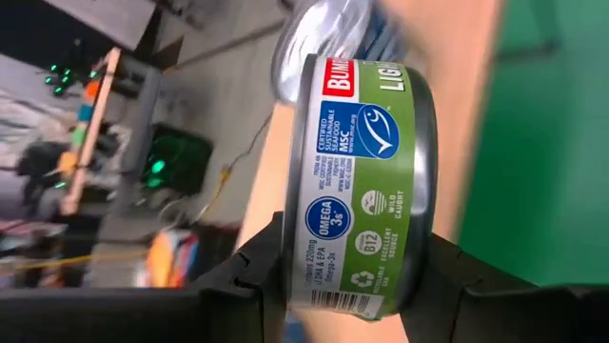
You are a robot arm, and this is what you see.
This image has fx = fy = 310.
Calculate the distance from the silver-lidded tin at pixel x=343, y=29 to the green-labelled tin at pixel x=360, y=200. roughly 14 centimeters
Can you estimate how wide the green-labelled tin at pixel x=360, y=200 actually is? Looks like 3 centimeters.
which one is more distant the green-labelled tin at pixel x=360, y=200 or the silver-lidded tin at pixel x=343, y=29 The silver-lidded tin.
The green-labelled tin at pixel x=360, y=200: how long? Approximately 7 centimeters.
